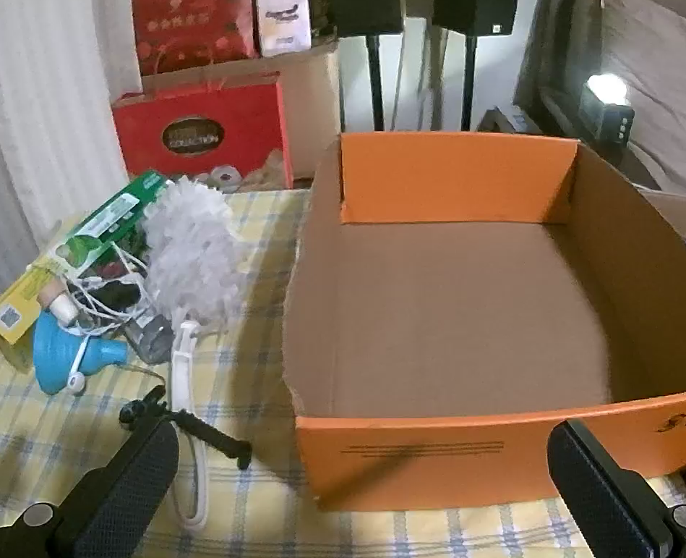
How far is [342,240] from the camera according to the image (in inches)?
16.18

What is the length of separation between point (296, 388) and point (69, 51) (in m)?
0.599

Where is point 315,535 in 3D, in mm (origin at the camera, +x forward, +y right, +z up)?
(207, -16, -135)

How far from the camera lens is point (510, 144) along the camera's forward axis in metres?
0.379

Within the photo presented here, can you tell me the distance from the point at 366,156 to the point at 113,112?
551 millimetres

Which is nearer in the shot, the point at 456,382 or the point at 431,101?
the point at 456,382

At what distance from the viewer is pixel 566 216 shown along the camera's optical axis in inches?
16.22

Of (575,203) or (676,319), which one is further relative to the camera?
(575,203)

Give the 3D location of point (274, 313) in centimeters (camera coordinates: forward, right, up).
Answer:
(34.7, -5.4, -2.7)

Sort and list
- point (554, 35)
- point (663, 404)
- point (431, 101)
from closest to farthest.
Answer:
point (663, 404)
point (554, 35)
point (431, 101)

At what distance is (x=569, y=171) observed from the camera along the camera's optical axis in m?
0.386

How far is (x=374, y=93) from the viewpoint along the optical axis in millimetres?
954

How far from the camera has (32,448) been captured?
247mm

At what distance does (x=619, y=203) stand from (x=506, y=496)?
262mm

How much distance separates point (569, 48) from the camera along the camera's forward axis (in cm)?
89.8

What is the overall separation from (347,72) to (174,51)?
50.3 centimetres

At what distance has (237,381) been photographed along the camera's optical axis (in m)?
0.296

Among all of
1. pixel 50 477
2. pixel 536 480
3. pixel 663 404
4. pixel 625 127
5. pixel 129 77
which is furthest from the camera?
pixel 129 77

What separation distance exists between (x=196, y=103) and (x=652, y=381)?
73.9 centimetres

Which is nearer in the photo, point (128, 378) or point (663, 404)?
point (663, 404)

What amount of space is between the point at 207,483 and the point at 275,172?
63.1 cm

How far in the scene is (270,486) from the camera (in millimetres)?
232

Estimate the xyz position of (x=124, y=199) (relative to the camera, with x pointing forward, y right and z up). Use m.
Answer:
(0.388, -0.210, 0.077)
